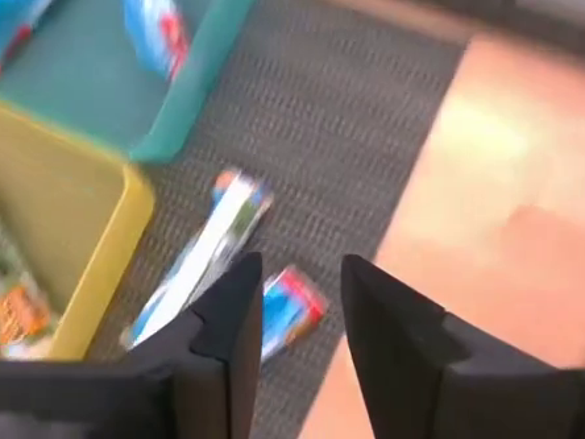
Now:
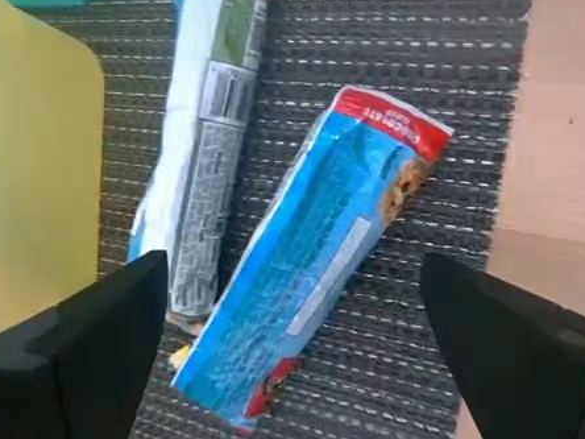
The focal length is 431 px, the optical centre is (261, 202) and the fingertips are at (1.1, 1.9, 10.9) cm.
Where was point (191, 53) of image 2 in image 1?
[217, 227]
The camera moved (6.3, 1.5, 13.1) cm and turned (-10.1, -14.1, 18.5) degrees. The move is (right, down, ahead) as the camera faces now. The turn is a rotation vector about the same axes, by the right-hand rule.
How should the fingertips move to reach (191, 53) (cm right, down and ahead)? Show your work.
Same point in image 1: (217, 227)
Lens distortion: small
With the camera's turn undone = (217, 227) rotated by (10.1, 14.1, -18.5) degrees = (320, 147)
Disparity in x = 320 - 191 = 129 px
Pixels from centre = 320 - 261 = 59 px
Depth = (focal length * move right - pixels from centre * move ahead) / disparity = (431 * 6.3 - 59 * 13.1) / 129 = (2715.3 - 772.9) / 129 = 1942.4 / 129 = 15.1 cm
Right of the camera = (x - centre x) * depth / focal length = (191 - 261) * 15.1 / 431 = -2.5 cm
Down from the camera = (y - centre y) * depth / focal length = (53 - 202) * 15.1 / 431 = -5.2 cm
Offset = (right, down, depth) - fingertips = (-2.5, -5.2, 15.1) - (1.1, 1.9, 10.9) = (-3.6, -7.1, 4.2) cm
Between the fingers? no
